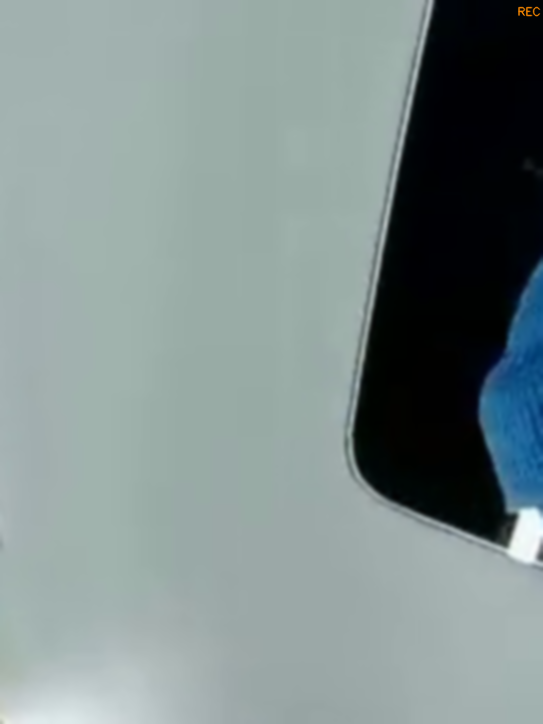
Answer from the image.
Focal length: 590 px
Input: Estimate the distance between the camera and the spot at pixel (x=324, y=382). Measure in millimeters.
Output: Approximately 189 millimeters
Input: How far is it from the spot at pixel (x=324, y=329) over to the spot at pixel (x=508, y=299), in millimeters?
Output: Approximately 62 millimeters
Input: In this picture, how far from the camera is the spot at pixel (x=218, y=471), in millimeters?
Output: Approximately 231 millimeters
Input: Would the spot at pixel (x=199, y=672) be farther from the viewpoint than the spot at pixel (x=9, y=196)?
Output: No
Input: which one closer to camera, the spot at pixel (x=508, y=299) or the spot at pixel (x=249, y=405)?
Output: The spot at pixel (x=508, y=299)
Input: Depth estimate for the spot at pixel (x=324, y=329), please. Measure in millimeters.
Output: Approximately 186 millimeters
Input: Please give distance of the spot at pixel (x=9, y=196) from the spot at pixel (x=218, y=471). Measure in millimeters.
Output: Approximately 230 millimeters
